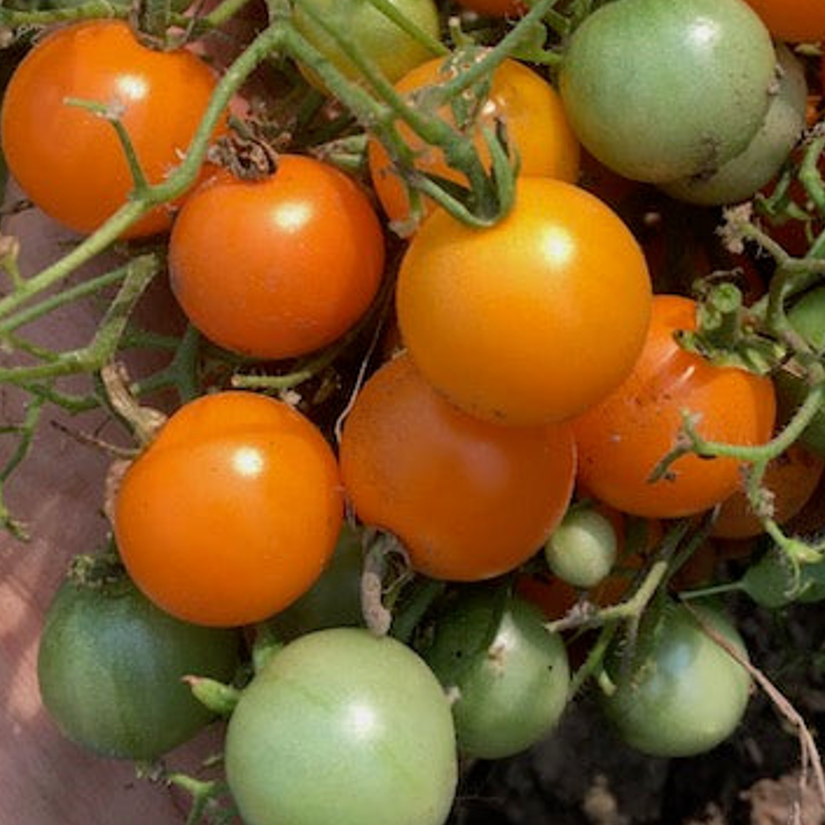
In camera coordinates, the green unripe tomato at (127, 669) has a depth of 29.3 cm.
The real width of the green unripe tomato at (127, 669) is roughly 2.3 cm.
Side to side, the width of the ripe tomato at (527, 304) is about 2.8 cm.
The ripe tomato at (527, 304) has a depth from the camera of 26.4 cm.
